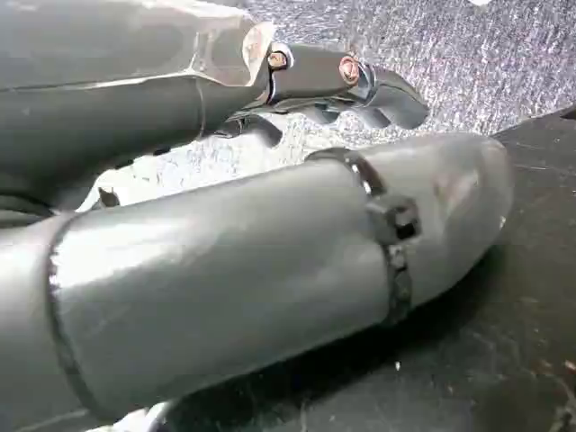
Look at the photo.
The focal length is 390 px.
the point at (171, 172) further than 90 centimetres from cam
Yes
I want to know how far the point at (499, 62) is from the point at (171, 172). Give it in cm.
88.2
I'm checking: the point at (442, 21) further than 43 centimetres from the camera?
Yes
